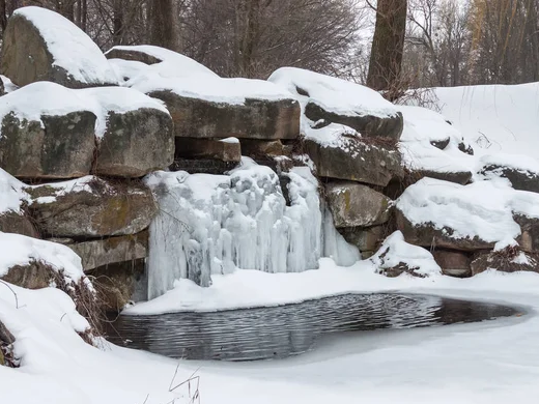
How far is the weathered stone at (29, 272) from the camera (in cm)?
361.7
